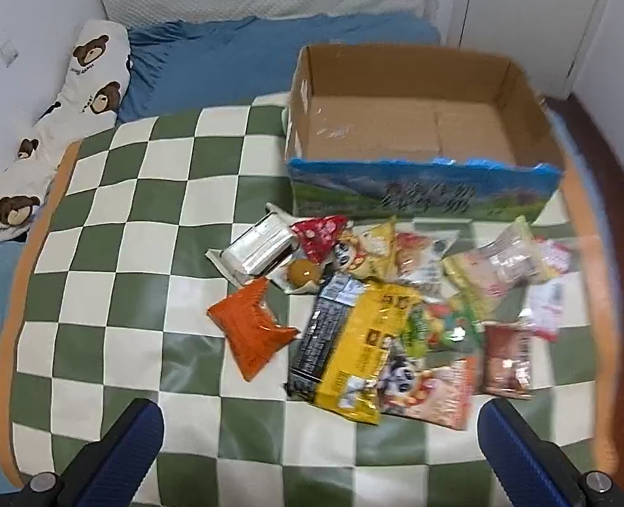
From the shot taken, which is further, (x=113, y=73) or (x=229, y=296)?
(x=113, y=73)

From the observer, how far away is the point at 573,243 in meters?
0.407

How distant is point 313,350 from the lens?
0.381m

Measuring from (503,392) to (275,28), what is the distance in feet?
4.602

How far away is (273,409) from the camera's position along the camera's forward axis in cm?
37.7

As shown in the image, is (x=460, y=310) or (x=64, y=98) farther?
(x=64, y=98)

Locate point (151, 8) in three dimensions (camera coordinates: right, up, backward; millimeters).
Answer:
(-682, 1066, -1282)

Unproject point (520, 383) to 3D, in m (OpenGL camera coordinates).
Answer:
(0.224, -0.136, -0.347)

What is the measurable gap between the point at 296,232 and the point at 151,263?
183 millimetres

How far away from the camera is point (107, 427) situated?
1.160 ft

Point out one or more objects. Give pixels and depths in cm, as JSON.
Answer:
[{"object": "bear-print pillow", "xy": [69, 128], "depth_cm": 96.6}, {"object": "orange packet", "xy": [252, 330], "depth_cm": 40.2}, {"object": "open cardboard box", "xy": [417, 115], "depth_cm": 52.7}, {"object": "yellow packet", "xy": [367, 348], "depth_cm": 37.0}, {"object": "blue-sheeted bed", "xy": [255, 44], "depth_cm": 121.5}, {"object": "mat", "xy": [143, 264], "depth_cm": 43.8}]

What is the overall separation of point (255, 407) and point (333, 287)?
0.510 feet

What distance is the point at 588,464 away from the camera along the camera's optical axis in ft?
1.003

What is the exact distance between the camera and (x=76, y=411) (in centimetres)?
35.7

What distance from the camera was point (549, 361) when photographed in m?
0.357

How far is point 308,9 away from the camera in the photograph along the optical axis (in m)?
1.349

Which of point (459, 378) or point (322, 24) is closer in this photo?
point (459, 378)

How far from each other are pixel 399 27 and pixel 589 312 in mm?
1314
